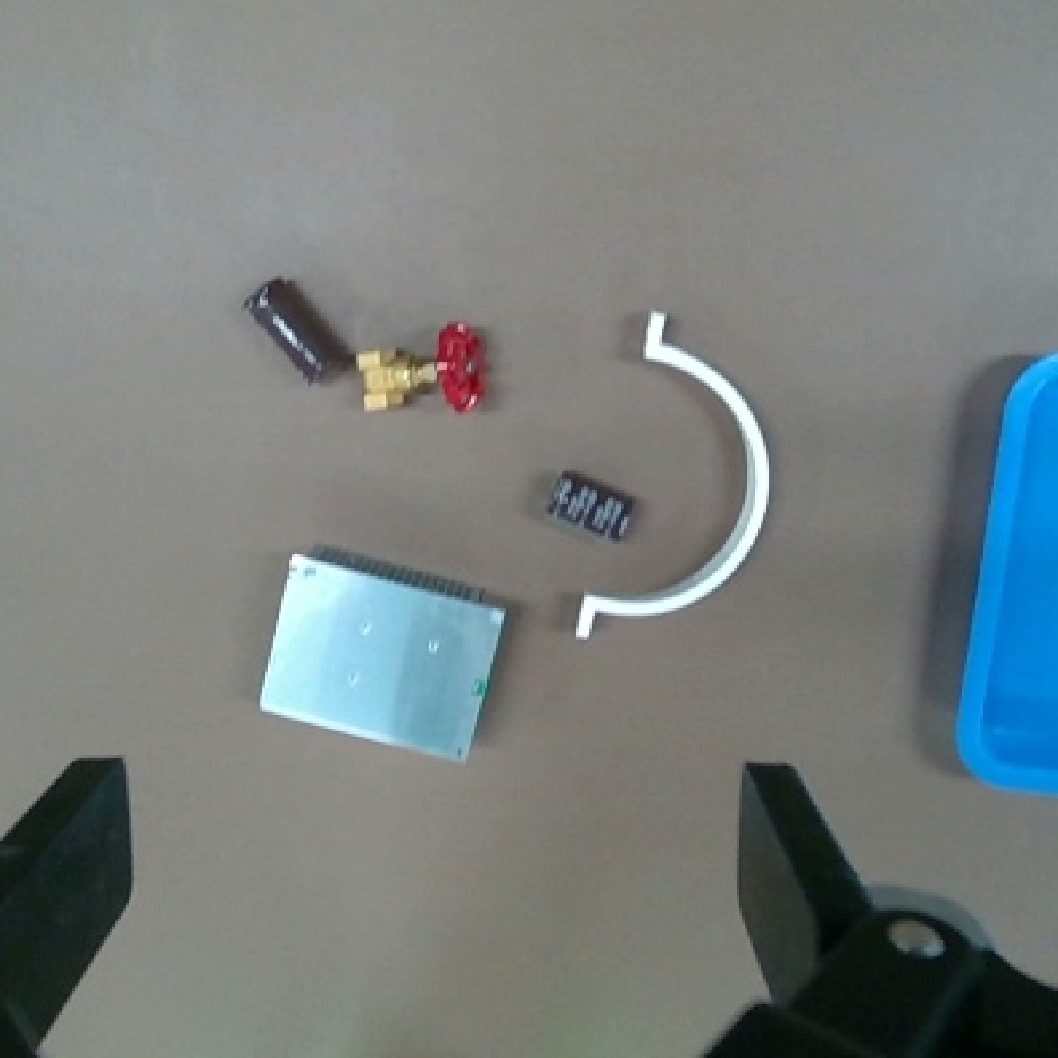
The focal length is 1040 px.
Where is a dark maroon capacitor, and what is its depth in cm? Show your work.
Position in the image: (279, 306)
Opposite edges: (261, 288), (334, 371)
Apparent span = √((334 - 261)² + (371 - 288)²) = 111 px
True span ≈ 6.4 cm
Depth = focal length × true span / apparent span = 1040 × 6.4 / 111 = 60.0 cm
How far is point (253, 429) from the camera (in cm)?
64.0
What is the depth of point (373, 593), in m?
0.61
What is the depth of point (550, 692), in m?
0.65
